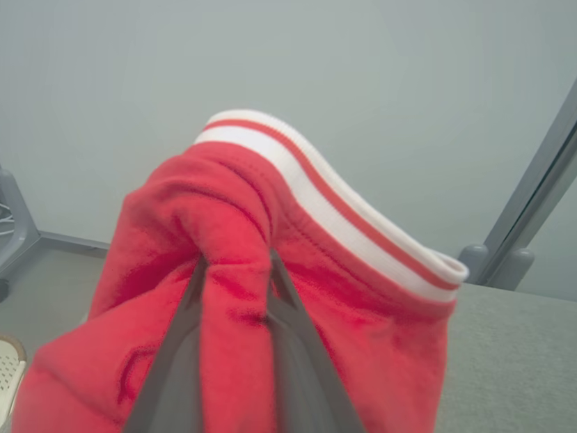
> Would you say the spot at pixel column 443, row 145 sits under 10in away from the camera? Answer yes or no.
no
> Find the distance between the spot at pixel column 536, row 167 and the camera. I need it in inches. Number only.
20.7
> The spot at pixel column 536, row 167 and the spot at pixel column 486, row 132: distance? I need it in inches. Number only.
3.8
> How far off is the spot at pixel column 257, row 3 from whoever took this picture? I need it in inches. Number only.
17.6
